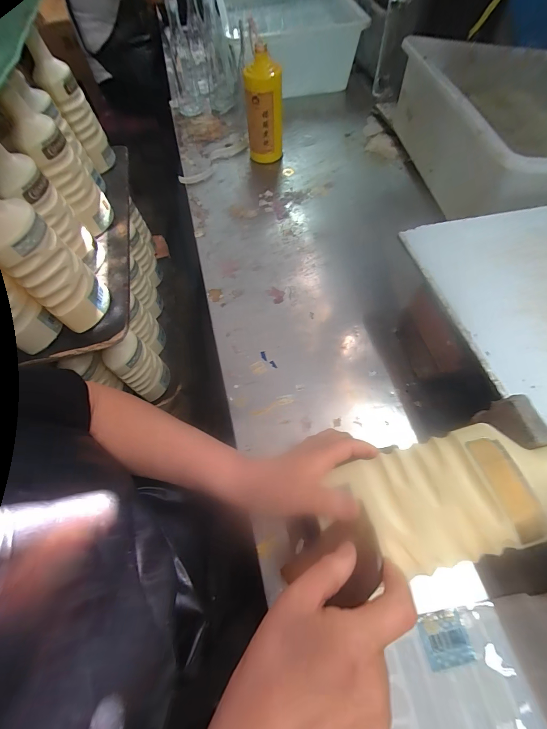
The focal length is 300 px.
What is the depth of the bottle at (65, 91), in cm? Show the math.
Endpoints: (26, 40), (114, 165)
Real size: about 28.0 cm
Apparent size = sqrt((114 - 26)^2 + (165 - 40)^2) = 153 px
Depth = focal length * real size / apparent size = 300 * 28.0 / 153 = 54.9 cm
